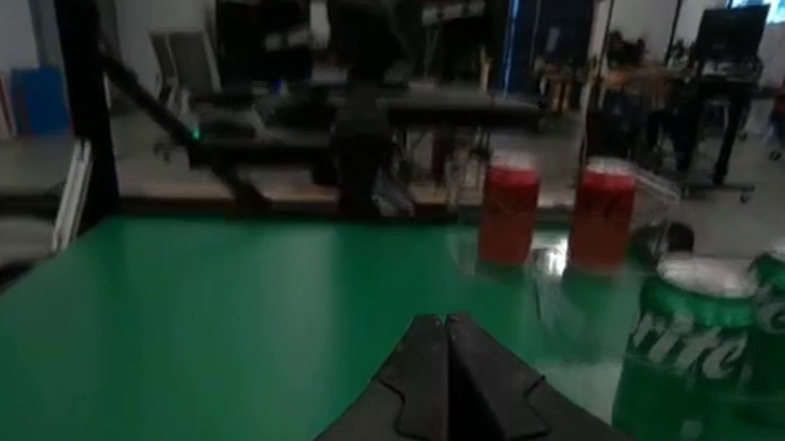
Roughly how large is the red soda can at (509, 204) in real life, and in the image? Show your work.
Actual span ≈ 13.4 cm
Endpoints: (501, 264), (516, 154)
Span in pixels = √((516 - 501)² + (264 - 154)²) = 111 px
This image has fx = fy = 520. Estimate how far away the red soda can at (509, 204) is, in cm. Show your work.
Depth = focal length · actual span / span in pixels = 520 · 13.4 / 111 = 62.8 cm
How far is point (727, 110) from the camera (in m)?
3.753
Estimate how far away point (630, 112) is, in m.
3.928
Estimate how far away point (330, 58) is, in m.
0.387
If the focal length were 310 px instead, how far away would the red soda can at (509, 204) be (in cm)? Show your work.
Depth = focal length · actual span / span in pixels = 310 · 13.4 / 111 = 37.4 cm
